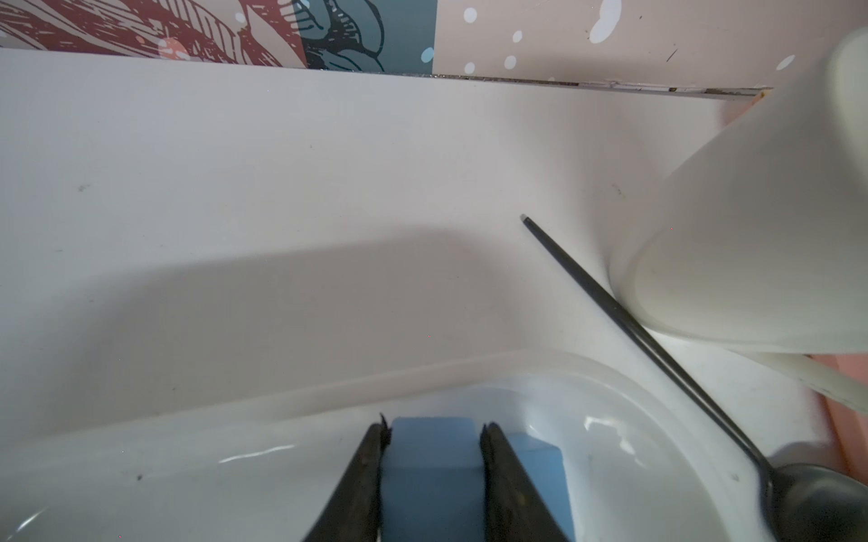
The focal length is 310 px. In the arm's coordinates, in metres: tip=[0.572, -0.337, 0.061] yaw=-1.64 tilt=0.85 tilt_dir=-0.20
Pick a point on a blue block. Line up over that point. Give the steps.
Blue block: at (540, 458)
Spot straight below the gripper: (432, 437)
Offset right in the image: about 0.040 m
Offset up in the image: about -0.008 m
Image right, in the arm's axes = (cos(yaw), sin(yaw)) = (cos(-1.64), sin(-1.64)) = (-0.069, -0.998)
Image up, in the arm's axes = (-sin(yaw), cos(yaw)) = (0.998, -0.069)
Move = offset right * image right + offset up * image up = 0.040 * (-0.069, -0.998) + (-0.008) * (0.998, -0.069) = (-0.011, -0.039) m
Goal = tip + move = (0.572, -0.337) + (-0.011, -0.039) = (0.561, -0.376) m
Distance to move = sqrt((-0.011)^2 + (-0.039)^2) = 0.041 m
Lined up already (within 0.02 m)? 0.041 >= 0.02, so no
